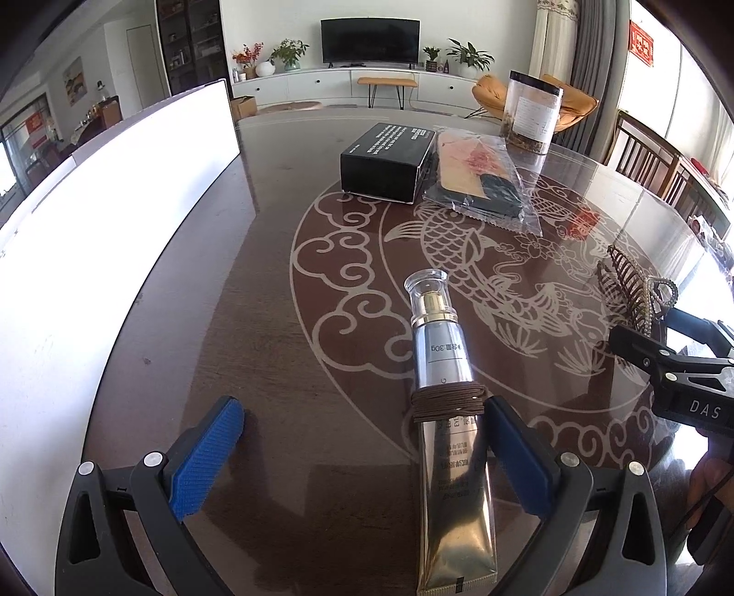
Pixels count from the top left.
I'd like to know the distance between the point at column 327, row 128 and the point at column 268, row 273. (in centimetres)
27.3 cm.
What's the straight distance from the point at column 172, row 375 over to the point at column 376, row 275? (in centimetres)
12.4 cm.
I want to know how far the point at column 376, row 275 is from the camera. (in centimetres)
15.6 cm.
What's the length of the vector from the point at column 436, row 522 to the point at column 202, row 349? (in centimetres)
13.2 cm.
